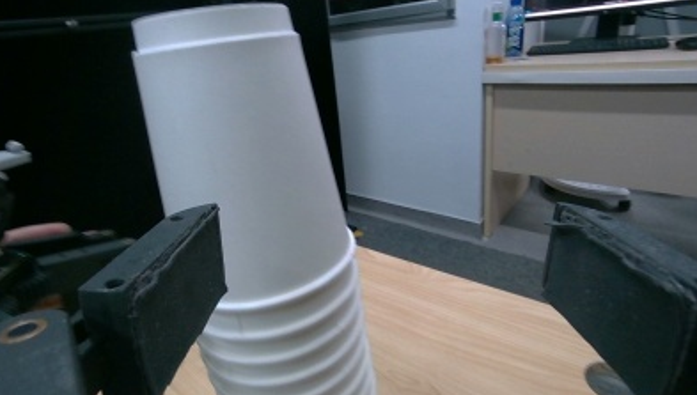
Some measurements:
Q1. How far do you reckon the surface at (286,289) is from the surface at (610,57)?
A1. 58.8 inches

Q2. Is the surface at (144,103) in front of the surface at (101,364), as seen from the camera? Return a boolean.
A2. false

Q3. Report the depth value at the surface at (286,289).
A3. 6.4 inches

Q4. How far would I have to move to get from the surface at (421,165) to the surface at (373,323) in a straight line?
A4. 52.8 inches

Q5. How much farther off is the surface at (421,165) than the surface at (610,57)?
A5. 20.1 inches

Q6. the depth at the surface at (373,323)?
A6. 19.4 inches

